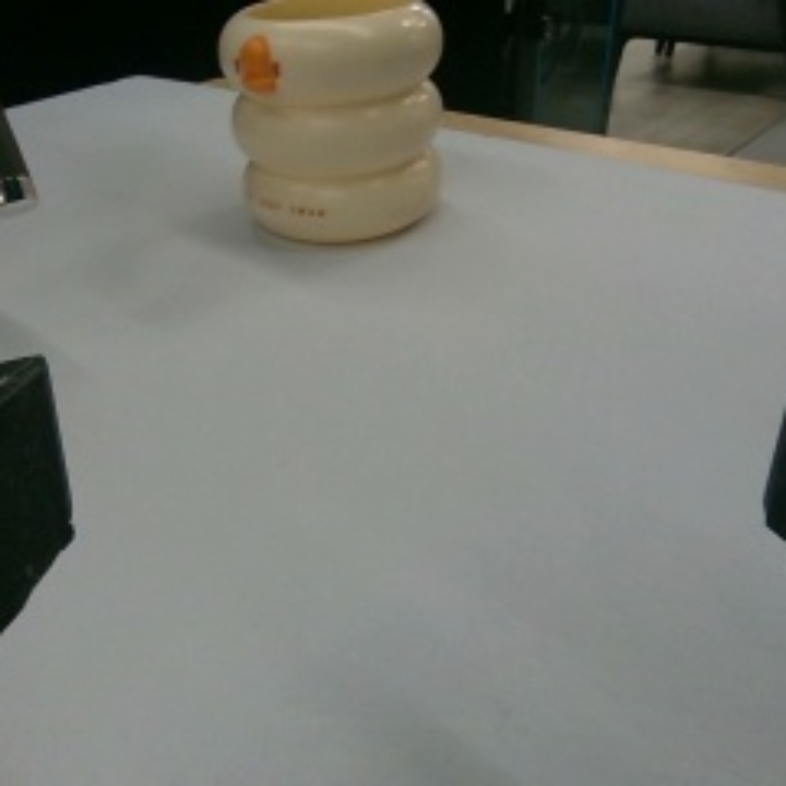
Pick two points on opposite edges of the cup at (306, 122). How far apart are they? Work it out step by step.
Actual size ≈ 9.6 cm
Edge pixels: (234, 122), (440, 122)
Size in the image = 440 − 234 = 206 px
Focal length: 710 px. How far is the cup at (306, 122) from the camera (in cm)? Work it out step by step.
Depth = focal length × actual size ÷ size in the image = 710 × 9.6 ÷ 206 = 33.1 cm
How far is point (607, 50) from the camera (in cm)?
198.8
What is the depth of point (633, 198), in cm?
37.5
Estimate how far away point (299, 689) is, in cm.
16.0
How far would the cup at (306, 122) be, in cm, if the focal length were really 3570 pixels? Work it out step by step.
Depth = focal length × actual size ÷ size in the image = 3570 × 9.6 ÷ 206 = 166.4 cm
